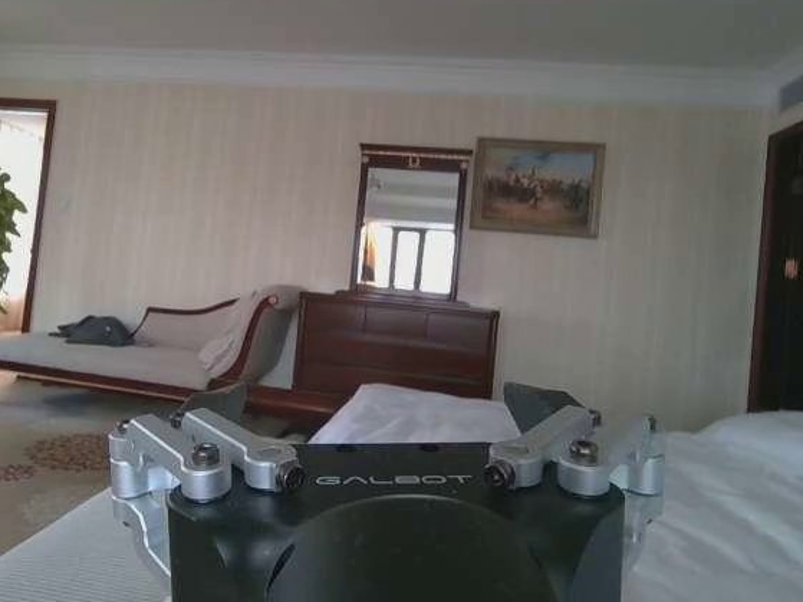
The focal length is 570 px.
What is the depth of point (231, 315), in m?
3.349
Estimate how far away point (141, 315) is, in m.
3.796
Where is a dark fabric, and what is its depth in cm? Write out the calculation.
Location: (92, 329)
Opposite edges: (59, 331), (128, 331)
Apparent span = 128 - 59 = 69 px
Physical span: about 43.8 cm
Distance from the camera = focal length * physical span / apparent span = 570 * 43.8 / 69 = 361.8 cm
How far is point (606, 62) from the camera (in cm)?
338.3
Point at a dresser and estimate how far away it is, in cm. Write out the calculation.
Location: (358, 336)
Opposite edges: (298, 340), (494, 357)
Apparent span = sqrt((494 - 298)^2 + (357 - 340)^2) = 197 px
Physical span: about 109.0 cm
Distance from the camera = focal length * physical span / apparent span = 570 * 109.0 / 197 = 315.4 cm
